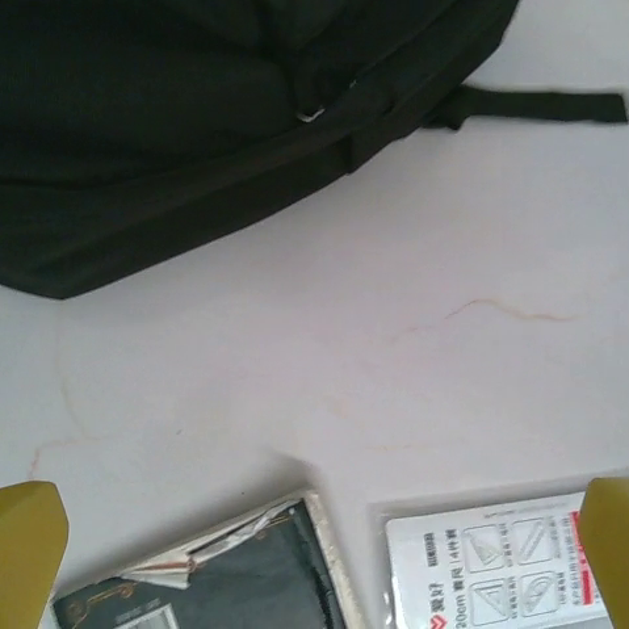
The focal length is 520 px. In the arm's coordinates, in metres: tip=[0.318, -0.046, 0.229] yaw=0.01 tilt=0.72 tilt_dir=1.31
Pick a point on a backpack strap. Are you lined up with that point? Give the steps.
Backpack strap: pixel (536, 107)
Where the gripper would land if lowered vertically: (241, 452)
Offset right in the picture ≈ 0.206 m
Offset up in the picture ≈ 0.238 m
Picture right, in the arm's axes = (cos(yaw), sin(yaw)) = (cos(0.01), sin(0.01)) = (1.000, 0.010)
Picture up, in the arm's axes = (-sin(yaw), cos(yaw)) = (-0.010, 1.000)
Move = offset right × picture right + offset up × picture up = 0.206 × (1.000, 0.010) + 0.238 × (-0.010, 1.000) = (0.204, 0.240) m
New position = tip + move = (0.318, -0.046) + (0.204, 0.240) = (0.522, 0.194) m
Length of the move = √(0.204² + 0.240²) = 0.315 m
Lined up (within 0.02 m)? 0.315 ≥ 0.02, so no
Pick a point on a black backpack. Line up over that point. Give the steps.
Black backpack: pixel (155, 117)
Where the gripper would land if lowered vertically: (241, 452)
Offset right in the picture ≈ -0.046 m
Offset up in the picture ≈ 0.136 m
Picture right, in the arm's axes = (cos(yaw), sin(yaw)) = (cos(0.01), sin(0.01)) = (1.000, 0.010)
Picture up, in the arm's axes = (-sin(yaw), cos(yaw)) = (-0.010, 1.000)
Move = offset right × picture right + offset up × picture up = -0.046 × (1.000, 0.010) + 0.136 × (-0.010, 1.000) = (-0.047, 0.136) m
New position = tip + move = (0.318, -0.046) + (-0.047, 0.136) = (0.271, 0.090) m
Length of the move = √((-0.047)² + 0.136²) = 0.144 m
Lined up before moving (within 0.02 m)? 0.144 ≥ 0.02, so no
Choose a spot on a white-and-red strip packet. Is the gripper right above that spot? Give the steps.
White-and-red strip packet: pixel (497, 563)
Where the gripper would land if lowered vertically: (241, 452)
Offset right in the picture ≈ 0.149 m
Offset up in the picture ≈ -0.066 m
Picture right, in the arm's axes = (cos(yaw), sin(yaw)) = (cos(0.01), sin(0.01)) = (1.000, 0.010)
Picture up, in the arm's axes = (-sin(yaw), cos(yaw)) = (-0.010, 1.000)
Move = offset right × picture right + offset up × picture up = 0.149 × (1.000, 0.010) + (-0.066) × (-0.010, 1.000) = (0.150, -0.065) m
New position = tip + move = (0.318, -0.046) + (0.150, -0.065) = (0.468, -0.111) m
Length of the move = √(0.150² + (-0.065)²) = 0.163 m
Lined up (within 0.02 m)? 0.163 ≥ 0.02, so no
